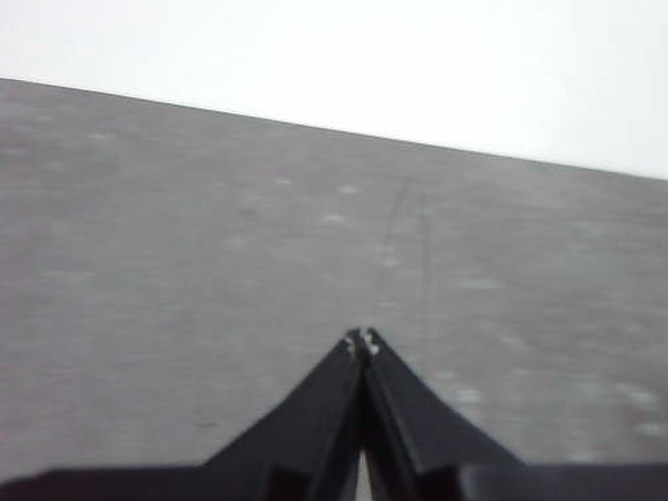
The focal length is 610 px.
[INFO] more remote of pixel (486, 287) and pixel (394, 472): pixel (486, 287)
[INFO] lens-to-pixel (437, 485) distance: 0.065 meters
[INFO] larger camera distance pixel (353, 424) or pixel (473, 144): pixel (473, 144)
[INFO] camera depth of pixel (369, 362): 0.114 meters
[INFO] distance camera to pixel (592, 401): 0.380 meters
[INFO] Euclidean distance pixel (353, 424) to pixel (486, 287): 0.394 meters
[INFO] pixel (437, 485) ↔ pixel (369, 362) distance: 0.050 meters
